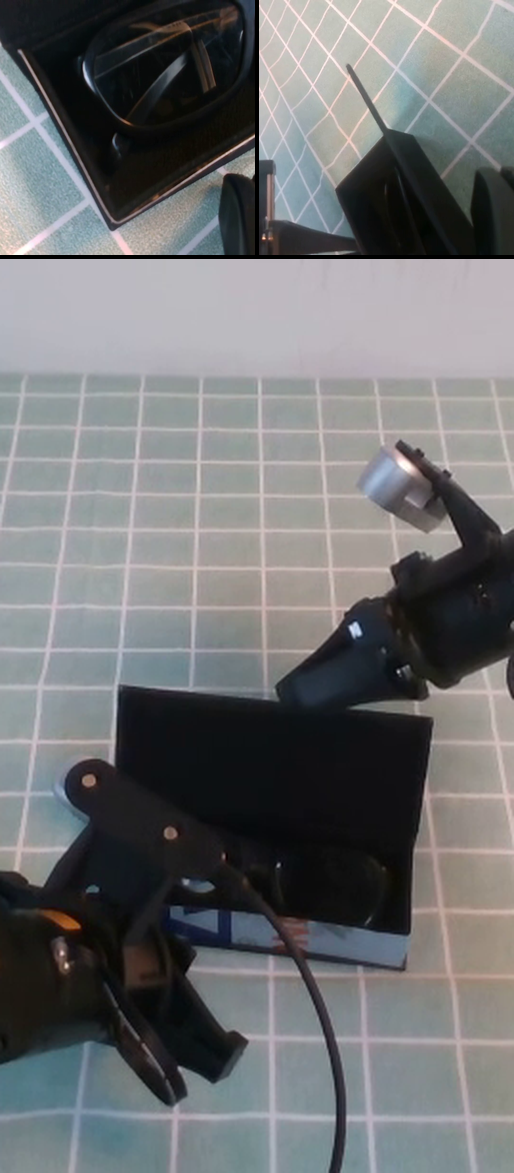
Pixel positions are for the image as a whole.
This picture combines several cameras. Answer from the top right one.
Let me check the distance from the lid seen at x=388, y=175 to pixel x=357, y=23. [centimetres] Roughly is fine.
21 cm
Compute the depth of the lid seen at x=388, y=175 in camera coordinates. [centimetres] Roughly is fine.
23 cm
Given 11 cm, is pixel x=362, y=172 nearer the camera than that?
no
Give me the direct distance from pixel x=485, y=233 to pixel x=362, y=172. [centimetres] Roughly is fine.
15 cm
Which is closer to the camera if you compare pixel x=485, y=233 and pixel x=383, y=86?
pixel x=485, y=233
What's the distance between pixel x=343, y=93 and pixel x=383, y=86? [centimetres] Roughly is fine.
6 cm
How far off is pixel x=343, y=93 from whoever took this picture? [centimetres] Roughly is fine.
36 cm
